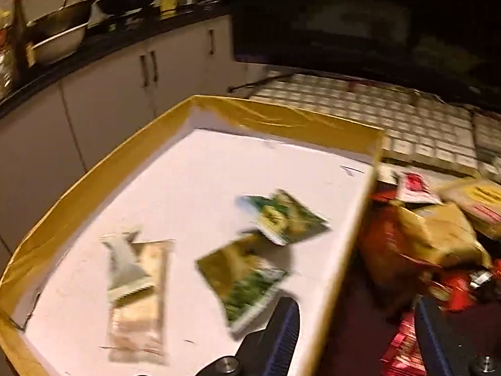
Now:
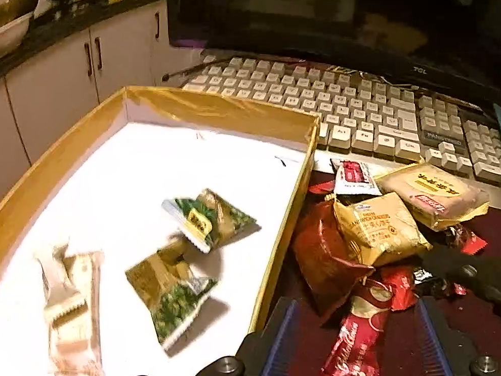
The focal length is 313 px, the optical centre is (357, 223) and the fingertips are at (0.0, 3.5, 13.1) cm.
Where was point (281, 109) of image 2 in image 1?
[347, 122]
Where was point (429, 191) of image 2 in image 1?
[486, 202]
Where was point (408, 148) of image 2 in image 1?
[464, 163]
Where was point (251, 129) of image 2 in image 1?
[317, 140]
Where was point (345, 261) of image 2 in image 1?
[414, 259]
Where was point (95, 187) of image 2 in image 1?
[164, 183]
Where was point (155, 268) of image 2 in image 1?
[228, 257]
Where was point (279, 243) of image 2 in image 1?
[346, 243]
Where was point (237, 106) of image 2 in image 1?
[304, 118]
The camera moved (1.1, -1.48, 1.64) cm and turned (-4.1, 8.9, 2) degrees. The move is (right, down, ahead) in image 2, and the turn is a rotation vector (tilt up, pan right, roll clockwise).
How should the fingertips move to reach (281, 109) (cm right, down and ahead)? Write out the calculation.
Same point in image 1: (347, 122)
Lens distortion: too large to triangulate
Estimated depth ≈ 27.3 cm
Right of the camera ≈ -7.1 cm
Down from the camera ≈ -10.7 cm
From the fingertips = (right, down, depth) − fingertips = (-7.1, -10.7, 27.3) − (0.0, 3.5, 13.1) = (-7.1, -14.2, 14.2) cm
If I closed now, would that point be between the fingertips? no
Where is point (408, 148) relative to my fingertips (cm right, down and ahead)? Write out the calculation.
Same point in image 1: (464, 163)
Lens distortion: small
Corrected for the turn = (464, 163) rotated by (4.1, -8.9, -2) degrees = (411, 139)
Disparity in y = 139 − 148 = -9 px, too small to triangulate
Estimated depth ≈ 32.0 cm
Right of the camera ≈ 5.3 cm
Down from the camera ≈ -7.9 cm
From the fingertips = (right, down, depth) − fingertips = (5.3, -7.9, 32.0) − (0.0, 3.5, 13.1) = (5.3, -11.4, 18.9) cm
If I closed now, would that point be between the fingertips? no
